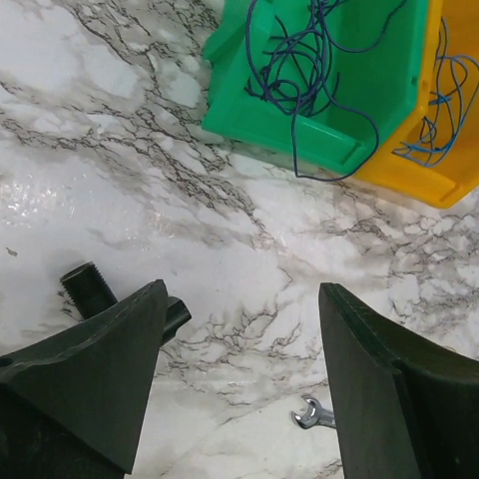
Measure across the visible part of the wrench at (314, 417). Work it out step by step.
Actual size ≈ 2.0 cm
Endpoints: (307, 428), (322, 408)
Size in pixels = √((322 - 307)² + (428 - 408)²) = 25 px
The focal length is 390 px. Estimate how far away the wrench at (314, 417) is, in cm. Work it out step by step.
Depth = focal length · actual size / size in pixels = 390 · 2.0 / 25 = 31.2 cm
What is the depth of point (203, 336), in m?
0.26
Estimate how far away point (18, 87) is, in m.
0.20
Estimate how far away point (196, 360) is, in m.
0.26
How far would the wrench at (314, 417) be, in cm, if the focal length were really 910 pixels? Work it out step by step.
Depth = focal length · actual size / size in pixels = 910 · 2.0 / 25 = 72.8 cm
